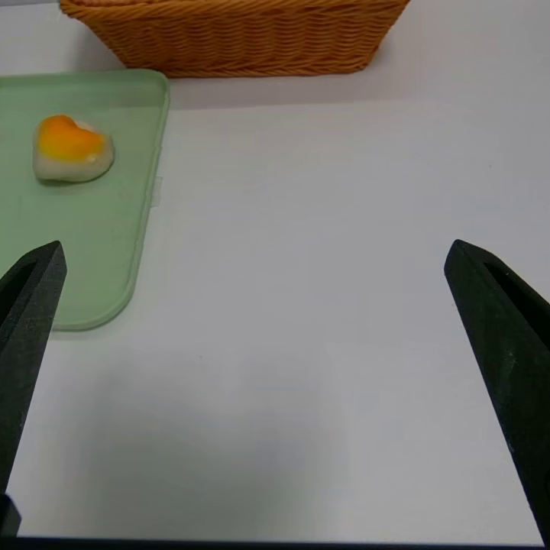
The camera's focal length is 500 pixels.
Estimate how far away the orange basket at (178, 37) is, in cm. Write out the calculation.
True size ≈ 23.4 cm
Edge pixels: (100, 38), (382, 38)
Size in pixels = 382 − 100 = 282 px
Distance from the camera = focal length × true size ÷ size in pixels = 500 × 23.4 ÷ 282 = 41.5 cm
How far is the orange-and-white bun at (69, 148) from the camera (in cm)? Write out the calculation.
True size ≈ 5.7 cm
Edge pixels: (33, 145), (113, 152)
Size in pixels = √((113 − 33)² + (152 − 145)²) = 80 px
Distance from the camera = focal length × true size ÷ size in pixels = 500 × 5.7 ÷ 80 = 35.6 cm
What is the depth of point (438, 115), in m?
0.396
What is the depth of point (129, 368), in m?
0.298
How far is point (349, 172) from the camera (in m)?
0.370
